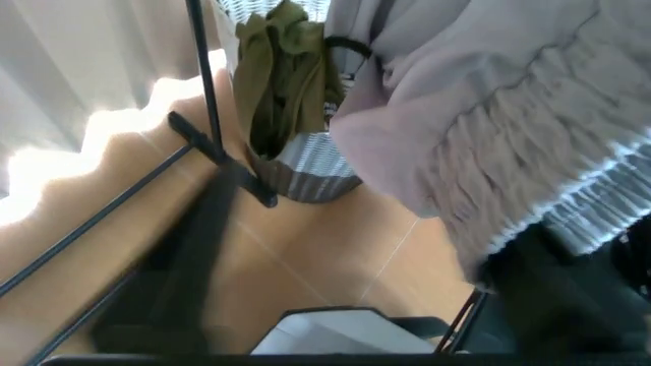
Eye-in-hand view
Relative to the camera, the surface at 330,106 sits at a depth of 49.3 centimeters.
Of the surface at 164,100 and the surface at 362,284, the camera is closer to the surface at 362,284.
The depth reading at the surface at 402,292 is 83.9 centimeters.
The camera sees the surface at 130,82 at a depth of 84.8 centimeters.
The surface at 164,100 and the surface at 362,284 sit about 75.8 centimeters from each other.
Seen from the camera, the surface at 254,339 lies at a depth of 71.6 centimeters.
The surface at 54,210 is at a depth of 78.1 centimeters.
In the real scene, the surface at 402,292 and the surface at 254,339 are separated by 37.6 centimeters, point to point.
